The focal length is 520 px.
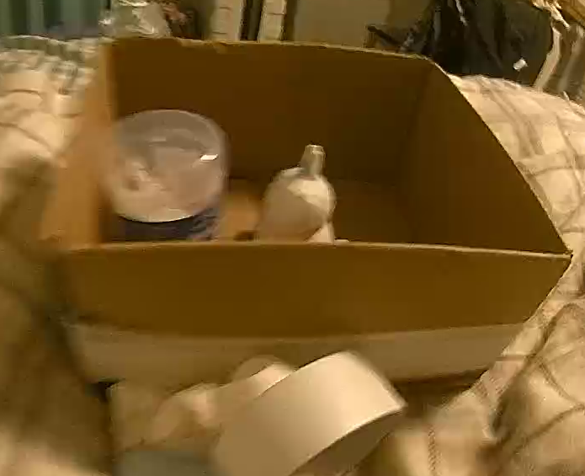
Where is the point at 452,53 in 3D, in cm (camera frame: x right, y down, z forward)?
(48.7, -54.4, 140.7)

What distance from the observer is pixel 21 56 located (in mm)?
444

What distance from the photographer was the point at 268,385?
18.5cm

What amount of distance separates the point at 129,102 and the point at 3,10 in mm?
2157

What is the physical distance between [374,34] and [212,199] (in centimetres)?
163.0

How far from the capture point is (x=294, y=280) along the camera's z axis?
18.1 cm

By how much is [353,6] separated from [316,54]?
184.4cm

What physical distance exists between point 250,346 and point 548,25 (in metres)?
1.57

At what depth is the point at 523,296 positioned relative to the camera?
0.704 feet

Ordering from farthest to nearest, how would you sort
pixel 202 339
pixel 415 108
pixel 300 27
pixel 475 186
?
pixel 300 27
pixel 415 108
pixel 475 186
pixel 202 339

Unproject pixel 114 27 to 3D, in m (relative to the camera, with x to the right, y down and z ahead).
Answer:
(-0.529, -0.707, 1.523)

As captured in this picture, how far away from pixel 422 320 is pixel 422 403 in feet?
0.24

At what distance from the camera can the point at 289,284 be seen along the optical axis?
0.18 metres

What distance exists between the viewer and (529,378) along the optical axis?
0.885 feet

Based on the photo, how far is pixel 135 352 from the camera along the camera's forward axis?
0.640ft

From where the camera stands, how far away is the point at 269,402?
17.8 cm

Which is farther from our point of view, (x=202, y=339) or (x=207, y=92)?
(x=207, y=92)

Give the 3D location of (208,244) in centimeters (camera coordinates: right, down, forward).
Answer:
(-2.7, 0.2, 16.5)

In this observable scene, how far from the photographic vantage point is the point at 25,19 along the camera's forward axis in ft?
6.43

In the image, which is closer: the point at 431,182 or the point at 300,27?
the point at 431,182

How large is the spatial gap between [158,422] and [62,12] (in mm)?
2288

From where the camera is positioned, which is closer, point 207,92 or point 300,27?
point 207,92

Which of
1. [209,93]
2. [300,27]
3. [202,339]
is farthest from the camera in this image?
[300,27]
